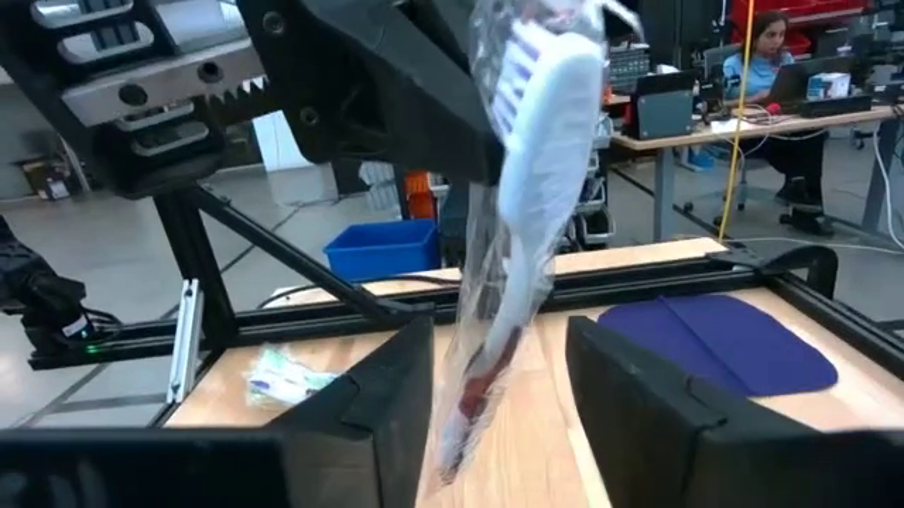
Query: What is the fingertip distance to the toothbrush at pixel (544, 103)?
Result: 6.0 centimeters
